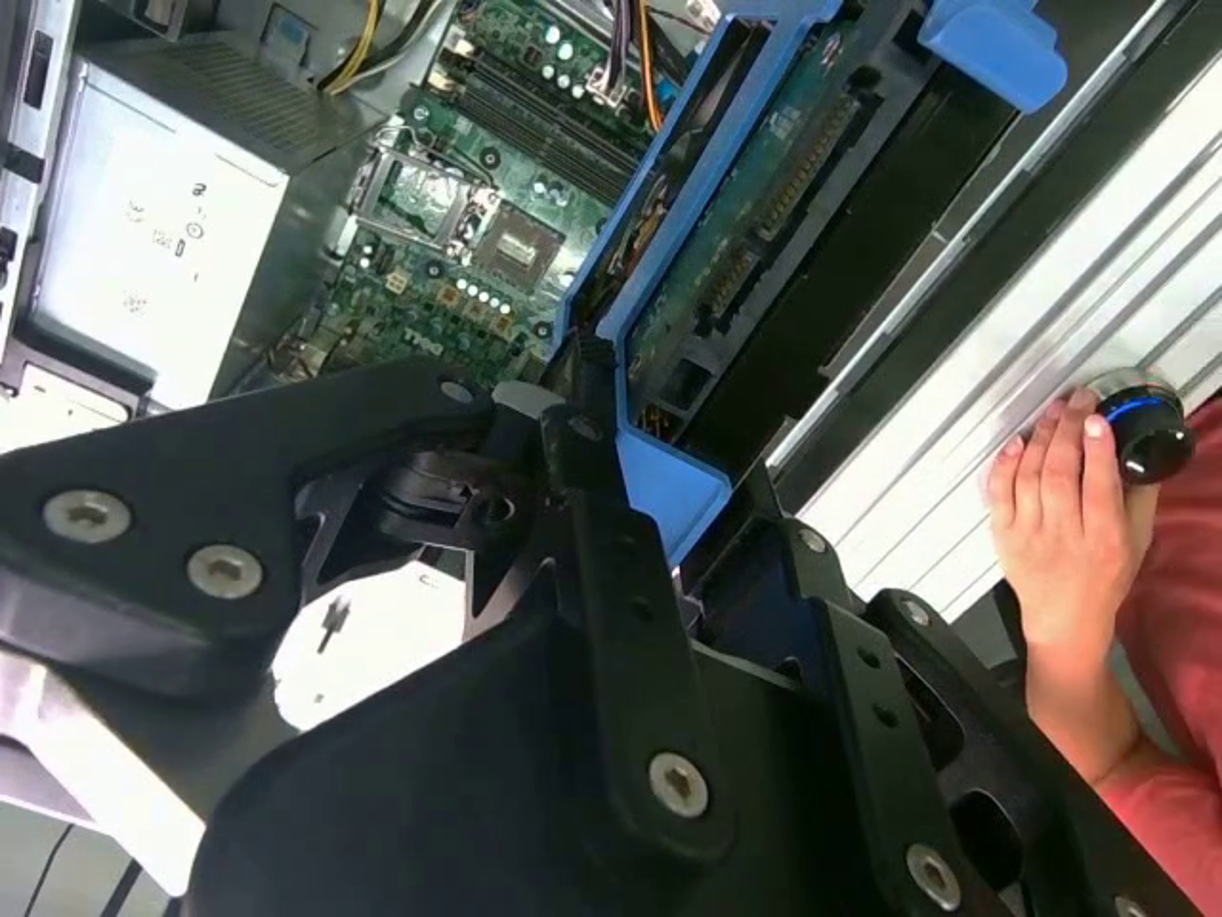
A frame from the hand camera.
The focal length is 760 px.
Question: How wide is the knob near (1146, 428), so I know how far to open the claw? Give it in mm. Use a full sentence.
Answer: To fit around the knob near (1146, 428), the fingers should spread 46 mm.

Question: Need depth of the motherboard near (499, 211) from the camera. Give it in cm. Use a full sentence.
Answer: The motherboard near (499, 211) is at a depth of 43.4 cm.

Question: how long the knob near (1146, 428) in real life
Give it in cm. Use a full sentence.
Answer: The span of the knob near (1146, 428) along its longest direction is 7.5 cm.

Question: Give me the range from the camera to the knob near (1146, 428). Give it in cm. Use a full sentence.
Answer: Along the camera's viewing axis, the knob near (1146, 428) is 47.1 cm out.

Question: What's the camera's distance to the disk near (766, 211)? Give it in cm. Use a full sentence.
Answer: The depth of the disk near (766, 211) is 11.7 cm.

